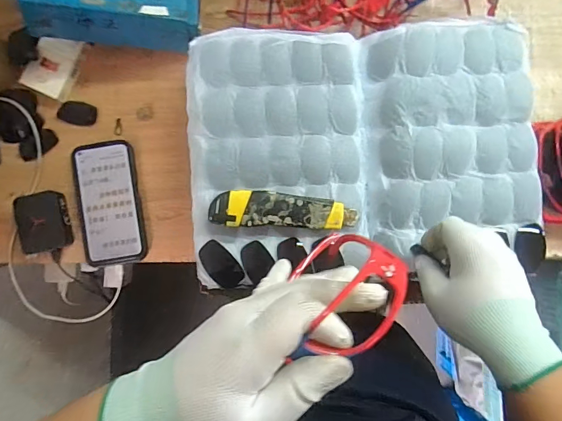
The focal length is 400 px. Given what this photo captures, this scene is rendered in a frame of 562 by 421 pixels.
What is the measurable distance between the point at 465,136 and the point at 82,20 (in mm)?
453

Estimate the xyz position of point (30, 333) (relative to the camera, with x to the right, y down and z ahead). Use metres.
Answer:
(-0.492, 0.242, 0.779)

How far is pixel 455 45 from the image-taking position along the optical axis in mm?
446

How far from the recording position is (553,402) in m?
0.306

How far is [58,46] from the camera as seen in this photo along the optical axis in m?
0.542

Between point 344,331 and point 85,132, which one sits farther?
point 85,132

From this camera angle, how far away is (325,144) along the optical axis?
448mm

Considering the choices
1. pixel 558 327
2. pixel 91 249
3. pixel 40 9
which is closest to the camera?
pixel 40 9

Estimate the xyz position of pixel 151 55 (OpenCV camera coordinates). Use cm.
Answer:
(-18.3, -22.0, 56.2)

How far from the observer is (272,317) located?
8.03 inches

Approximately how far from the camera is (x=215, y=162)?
1.443 feet

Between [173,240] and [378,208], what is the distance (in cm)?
27.9

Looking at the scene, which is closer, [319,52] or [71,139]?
[319,52]

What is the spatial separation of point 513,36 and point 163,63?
445 millimetres

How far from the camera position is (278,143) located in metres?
0.445

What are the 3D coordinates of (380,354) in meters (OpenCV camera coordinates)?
(0.143, 0.208, 0.570)

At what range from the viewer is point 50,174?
0.546m

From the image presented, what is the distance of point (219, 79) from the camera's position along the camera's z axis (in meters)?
0.441

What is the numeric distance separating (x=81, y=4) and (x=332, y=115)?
0.299m

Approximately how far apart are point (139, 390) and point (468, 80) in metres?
0.440

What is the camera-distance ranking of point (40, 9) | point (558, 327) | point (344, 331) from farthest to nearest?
1. point (558, 327)
2. point (40, 9)
3. point (344, 331)

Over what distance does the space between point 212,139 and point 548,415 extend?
393 millimetres
